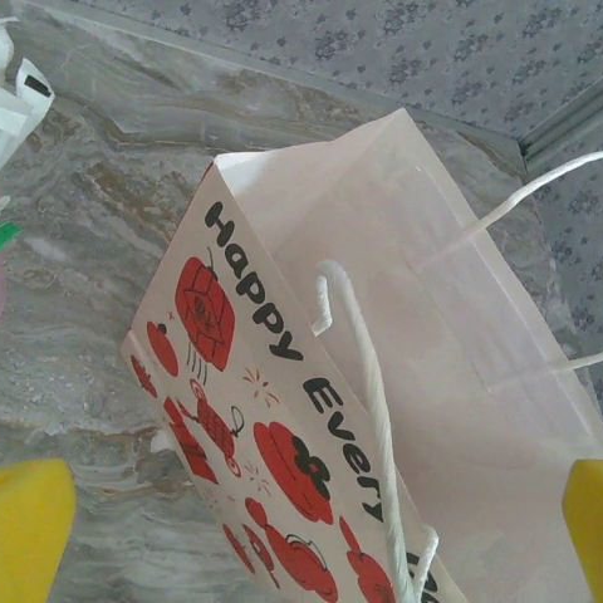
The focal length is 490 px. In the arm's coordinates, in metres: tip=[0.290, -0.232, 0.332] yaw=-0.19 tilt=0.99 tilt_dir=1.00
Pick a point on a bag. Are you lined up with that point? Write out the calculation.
Bag: at (456, 327)
Going straight down, the gripper lands at: (95, 521)
Error right in the picture ≈ 0.138 m
Error up in the picture ≈ 0.094 m
Picture right, in the arm's axes = (cos(yaw), sin(yaw)) = (cos(-0.19), sin(-0.19)) = (0.982, -0.189)
Picture up, in the arm's axes = (-sin(yaw), cos(yaw)) = (0.189, 0.982)
Move = error right · picture right + error up · picture up = 0.138 · (0.982, -0.189) + 0.094 · (0.189, 0.982) = (0.153, 0.066) m
Goal = tip + move = (0.290, -0.232) + (0.153, 0.066) = (0.443, -0.166) m
Length of the move = √(0.153² + 0.066²) = 0.167 m
Lined up (within 0.02 m)? 0.167 ≥ 0.02, so no
